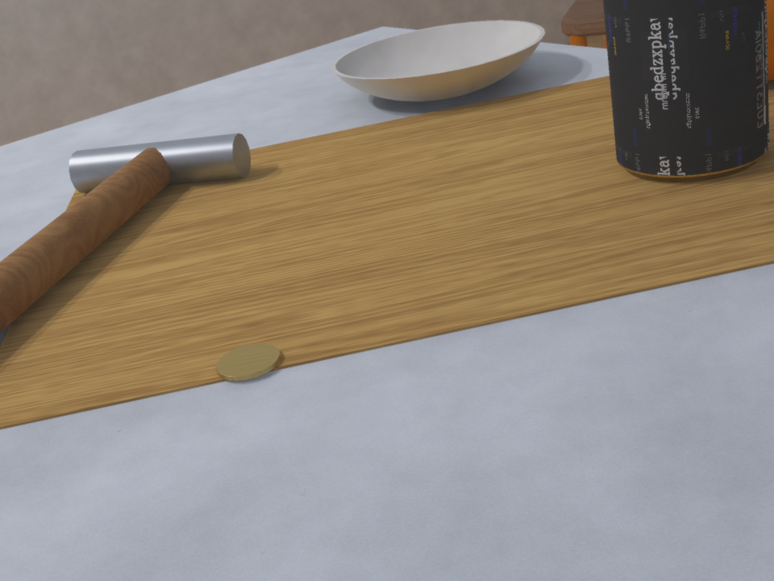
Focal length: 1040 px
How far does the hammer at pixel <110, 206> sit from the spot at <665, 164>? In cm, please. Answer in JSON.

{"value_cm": 29.0}

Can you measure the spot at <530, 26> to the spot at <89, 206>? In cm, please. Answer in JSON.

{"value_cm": 35.7}

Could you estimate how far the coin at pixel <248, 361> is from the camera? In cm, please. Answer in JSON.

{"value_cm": 40.6}

